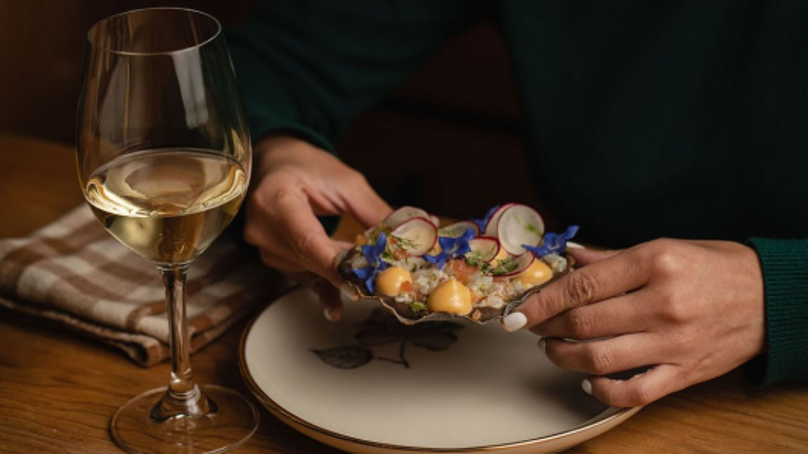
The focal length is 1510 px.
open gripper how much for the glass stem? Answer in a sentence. Measured across, the glass stem comes to 1.0cm.
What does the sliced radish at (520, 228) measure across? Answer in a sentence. From the image, the width of the sliced radish at (520, 228) is estimated at 2.8cm.
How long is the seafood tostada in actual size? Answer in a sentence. The true length of the seafood tostada, not its pixel size, is 12.4cm.
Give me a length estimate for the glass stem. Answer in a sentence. Physically, the glass stem is about 8.4cm in length.
